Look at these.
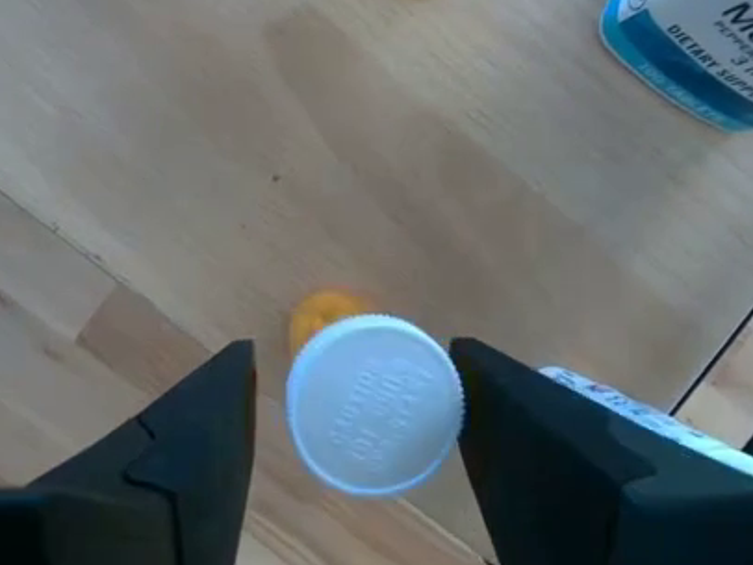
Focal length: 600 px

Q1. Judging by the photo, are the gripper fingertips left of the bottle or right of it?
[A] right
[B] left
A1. B

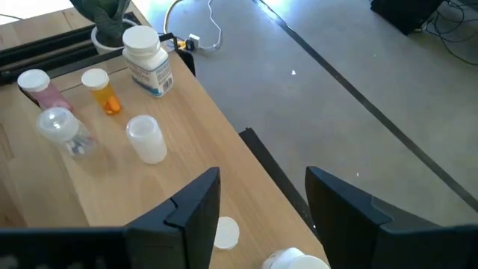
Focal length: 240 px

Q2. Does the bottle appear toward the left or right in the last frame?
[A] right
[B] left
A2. B

